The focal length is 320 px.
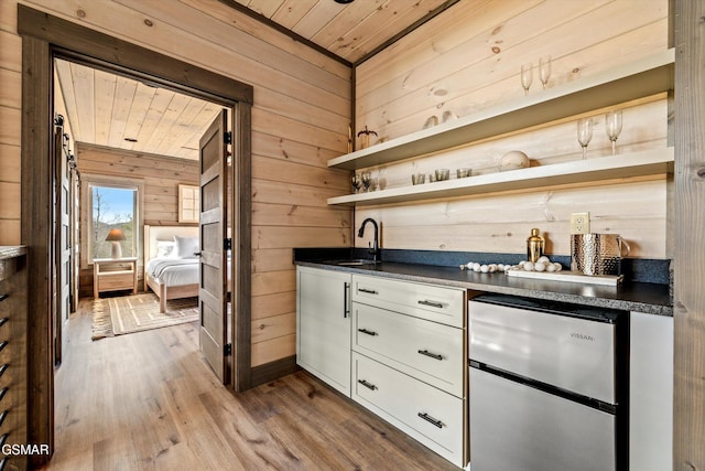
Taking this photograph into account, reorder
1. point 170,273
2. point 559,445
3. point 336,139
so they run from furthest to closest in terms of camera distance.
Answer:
point 170,273 → point 336,139 → point 559,445

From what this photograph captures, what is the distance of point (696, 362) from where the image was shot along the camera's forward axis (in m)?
0.87

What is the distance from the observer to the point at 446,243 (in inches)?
85.2

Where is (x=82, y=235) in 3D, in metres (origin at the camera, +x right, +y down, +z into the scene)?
(-4.67, 0.00, 5.46)

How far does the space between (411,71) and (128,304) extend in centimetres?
509

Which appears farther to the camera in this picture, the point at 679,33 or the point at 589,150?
the point at 589,150

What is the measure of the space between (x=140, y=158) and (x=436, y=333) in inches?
256

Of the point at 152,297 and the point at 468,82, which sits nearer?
the point at 468,82

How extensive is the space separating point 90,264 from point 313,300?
538 cm

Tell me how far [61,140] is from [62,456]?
267 cm

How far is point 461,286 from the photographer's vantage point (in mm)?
1400

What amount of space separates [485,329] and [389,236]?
1.34 meters

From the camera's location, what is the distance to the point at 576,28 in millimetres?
1608

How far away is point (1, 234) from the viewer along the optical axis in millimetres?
1452

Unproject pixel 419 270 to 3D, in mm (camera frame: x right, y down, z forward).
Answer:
(389, 205, 1842)

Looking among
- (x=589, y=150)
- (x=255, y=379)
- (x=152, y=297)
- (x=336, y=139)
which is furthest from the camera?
(x=152, y=297)

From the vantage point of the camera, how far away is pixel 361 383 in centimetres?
190

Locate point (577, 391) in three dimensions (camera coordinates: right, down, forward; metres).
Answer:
(0.76, 0.52, 1.07)

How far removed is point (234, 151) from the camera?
7.32 ft

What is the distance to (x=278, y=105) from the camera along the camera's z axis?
243cm

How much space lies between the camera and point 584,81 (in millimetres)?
1337

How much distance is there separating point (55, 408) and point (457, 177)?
2943 millimetres

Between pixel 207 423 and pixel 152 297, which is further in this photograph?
pixel 152 297
